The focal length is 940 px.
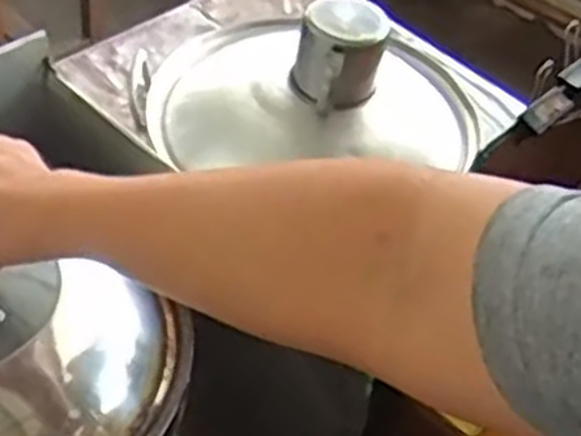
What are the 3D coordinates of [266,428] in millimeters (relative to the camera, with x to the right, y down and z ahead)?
(-19, 172, 791)

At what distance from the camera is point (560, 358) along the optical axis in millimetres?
323

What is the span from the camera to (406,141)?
93.5 cm

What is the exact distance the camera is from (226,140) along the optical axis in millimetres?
851

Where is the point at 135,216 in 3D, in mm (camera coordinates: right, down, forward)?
(-76, -1, 465)

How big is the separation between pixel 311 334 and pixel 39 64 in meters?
0.48

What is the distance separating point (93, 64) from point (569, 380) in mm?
1003

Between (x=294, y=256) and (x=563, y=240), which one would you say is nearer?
(x=563, y=240)

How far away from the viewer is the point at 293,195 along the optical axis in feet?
1.37

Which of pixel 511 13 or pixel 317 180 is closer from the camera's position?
pixel 317 180

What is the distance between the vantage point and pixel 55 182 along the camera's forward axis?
0.50 meters

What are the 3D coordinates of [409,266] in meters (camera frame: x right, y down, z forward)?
(0.049, 0.020, 0.391)

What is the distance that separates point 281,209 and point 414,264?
6.6 centimetres

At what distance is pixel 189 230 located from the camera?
1.468 feet

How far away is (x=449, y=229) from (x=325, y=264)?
0.196ft

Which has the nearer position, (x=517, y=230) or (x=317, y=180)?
(x=517, y=230)

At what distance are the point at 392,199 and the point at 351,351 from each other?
0.08 m

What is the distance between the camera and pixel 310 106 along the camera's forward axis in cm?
85.2

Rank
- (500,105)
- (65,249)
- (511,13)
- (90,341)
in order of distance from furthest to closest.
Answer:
(511,13) > (500,105) > (90,341) > (65,249)

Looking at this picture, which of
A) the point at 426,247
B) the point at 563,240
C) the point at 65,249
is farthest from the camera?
the point at 65,249

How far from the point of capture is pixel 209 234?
0.44 metres

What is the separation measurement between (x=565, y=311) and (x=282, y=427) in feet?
1.63

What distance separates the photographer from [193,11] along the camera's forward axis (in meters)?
1.33
